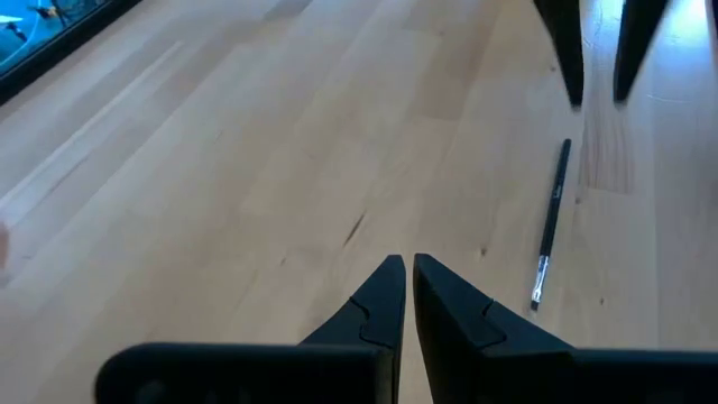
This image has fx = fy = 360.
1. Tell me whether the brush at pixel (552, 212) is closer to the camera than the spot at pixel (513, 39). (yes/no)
Yes.
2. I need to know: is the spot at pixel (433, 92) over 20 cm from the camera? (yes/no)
Yes.
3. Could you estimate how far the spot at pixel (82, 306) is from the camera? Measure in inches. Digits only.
10
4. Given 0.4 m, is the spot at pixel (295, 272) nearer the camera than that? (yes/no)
Yes.
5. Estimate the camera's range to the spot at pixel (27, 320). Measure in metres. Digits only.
0.26
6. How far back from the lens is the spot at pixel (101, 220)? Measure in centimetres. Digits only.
30
